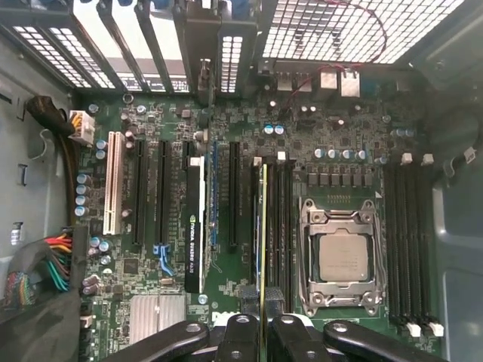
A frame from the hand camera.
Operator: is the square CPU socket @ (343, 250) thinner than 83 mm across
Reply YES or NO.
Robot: YES
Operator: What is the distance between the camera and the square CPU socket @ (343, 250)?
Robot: 0.261 m
